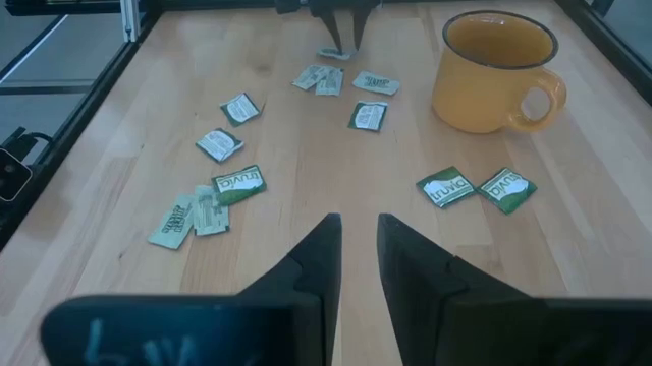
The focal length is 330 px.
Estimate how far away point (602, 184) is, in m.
0.334
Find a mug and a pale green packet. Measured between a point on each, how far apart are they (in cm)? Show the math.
Mug: at (501, 45), depth: about 37.4 cm
Pale green packet: at (238, 184), depth: about 34.7 cm
Difference in the image plane: about 33.3 cm
Depth difference = 37.4 - 34.7 = 2.7 cm
Straight-line distance = sqrt(difference in the image plane^2 + depth difference^2) = sqrt(33.3^2 + 2.7^2) = 33.4 cm
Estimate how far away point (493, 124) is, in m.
0.374
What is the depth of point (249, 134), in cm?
40.0
